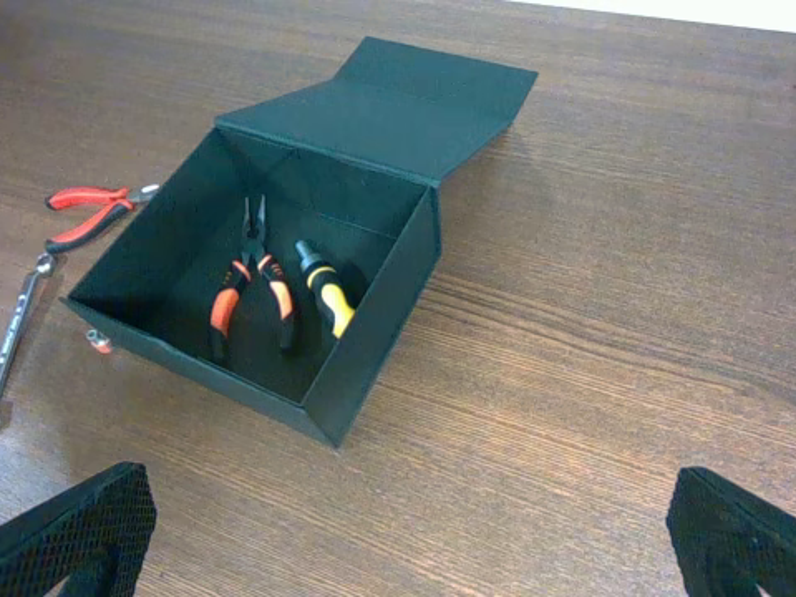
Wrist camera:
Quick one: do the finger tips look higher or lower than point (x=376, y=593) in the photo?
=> Higher.
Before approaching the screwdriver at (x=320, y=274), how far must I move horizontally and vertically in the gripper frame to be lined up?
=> Left: 2.8 inches and down: 3.4 inches.
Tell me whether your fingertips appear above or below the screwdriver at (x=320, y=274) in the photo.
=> Below.
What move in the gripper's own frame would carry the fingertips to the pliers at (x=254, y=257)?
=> Left: 5.2 inches, down: 3.4 inches and forward: 13.8 inches.
